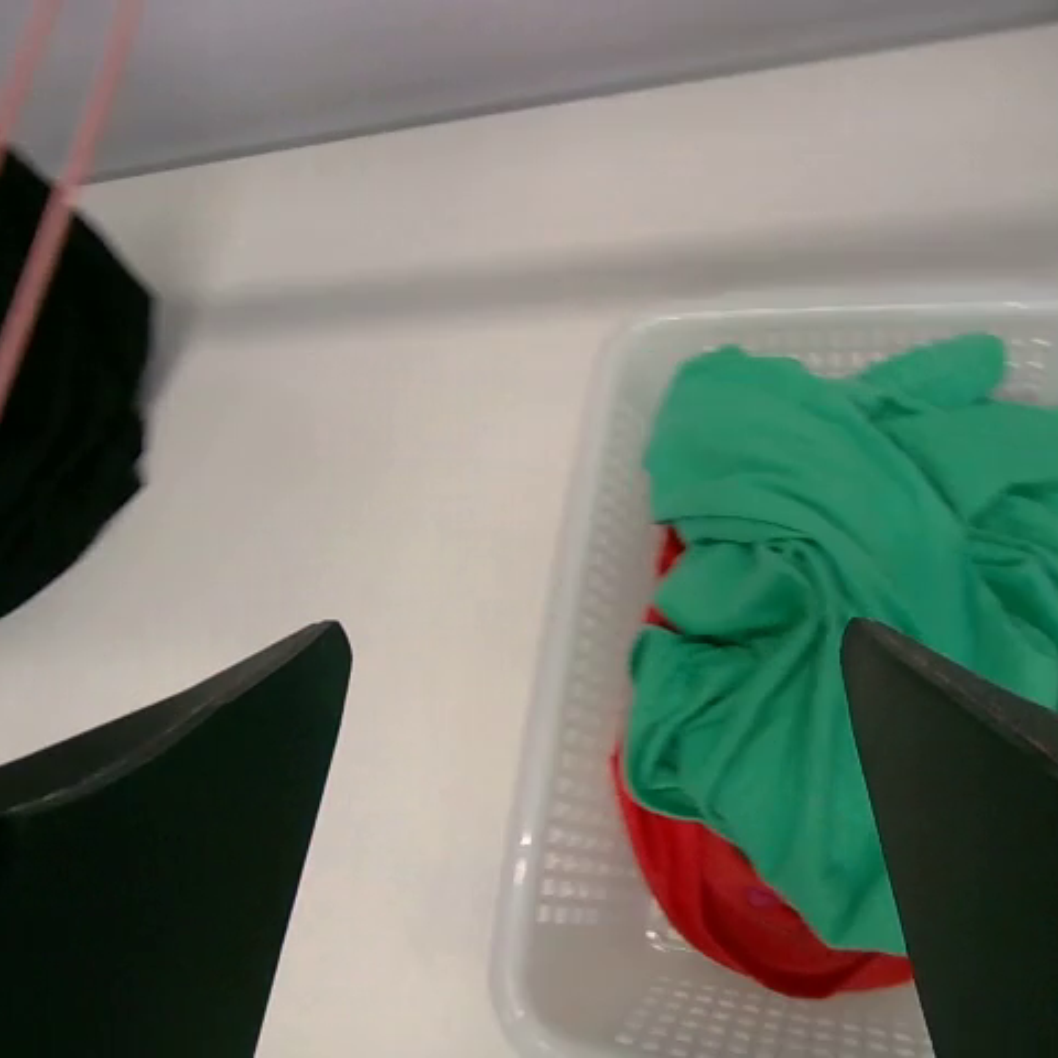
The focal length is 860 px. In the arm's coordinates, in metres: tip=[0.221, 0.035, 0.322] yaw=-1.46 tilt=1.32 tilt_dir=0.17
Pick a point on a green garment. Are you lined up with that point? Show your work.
Green garment: pixel (922, 505)
Spot straight below the gripper: (735, 803)
Error right in the picture ≈ 0.085 m
Error up in the picture ≈ 0.111 m
Picture right, in the arm's axes = (cos(yaw), sin(yaw)) = (cos(-1.46), sin(-1.46)) = (0.111, -0.994)
Picture up, in the arm's axes = (-sin(yaw), cos(yaw)) = (0.994, 0.111)
Move = error right * picture right + error up * picture up = 0.085 * (0.111, -0.994) + 0.111 * (0.994, 0.111) = (0.120, -0.072) m
Target = tip + move = (0.221, 0.035) + (0.120, -0.072) = (0.341, -0.037) m
Length of the move = sqrt(0.120^2 + (-0.072)^2) = 0.140 m
Lined up (within 0.02 m)? 0.140 >= 0.02, so no
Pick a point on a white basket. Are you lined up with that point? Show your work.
White basket: pixel (594, 979)
Spot straight below the gripper: (735, 803)
Error right in the picture ≈ -0.071 m
Error up in the picture ≈ -0.065 m
Picture right, in the arm's axes = (cos(yaw), sin(yaw)) = (cos(-1.46), sin(-1.46)) = (0.111, -0.994)
Picture up, in the arm's axes = (-sin(yaw), cos(yaw)) = (0.994, 0.111)
Move = error right * picture right + error up * picture up = -0.071 * (0.111, -0.994) + (-0.065) * (0.994, 0.111) = (-0.072, 0.063) m
Target = tip + move = (0.221, 0.035) + (-0.072, 0.063) = (0.149, 0.098) m
Length of the move = sqrt((-0.072)^2 + 0.063^2) = 0.096 m
Lined up (within 0.02 m)? 0.096 >= 0.02, so no
